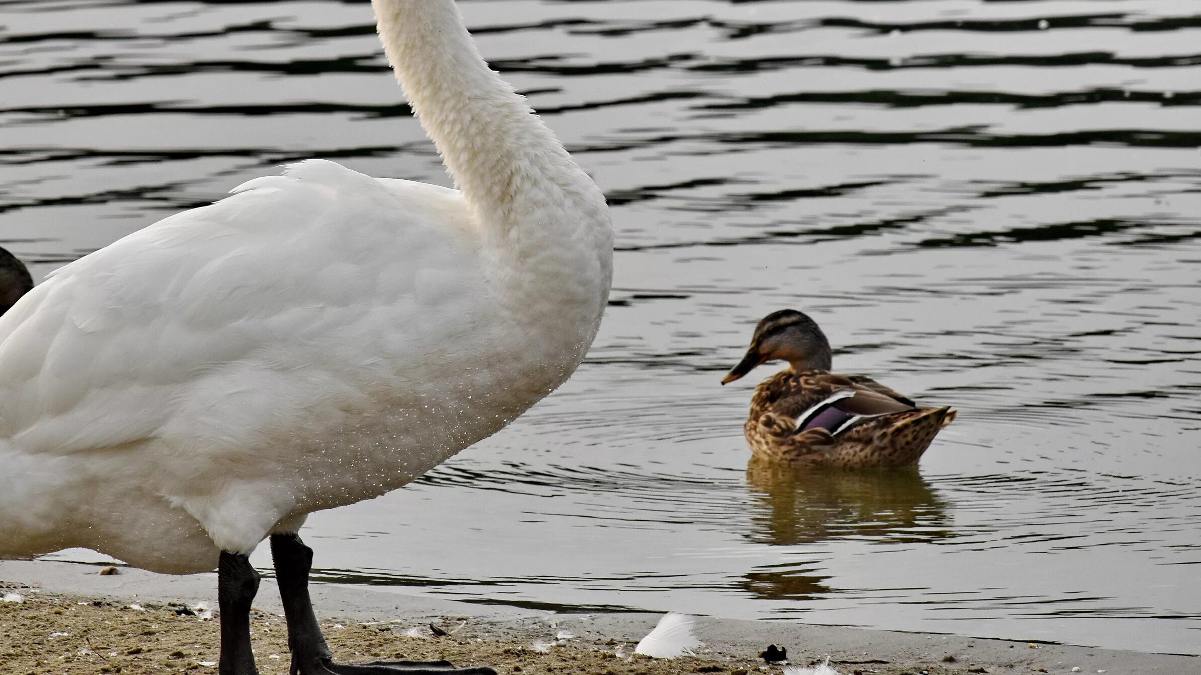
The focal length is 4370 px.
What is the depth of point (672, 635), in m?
11.922
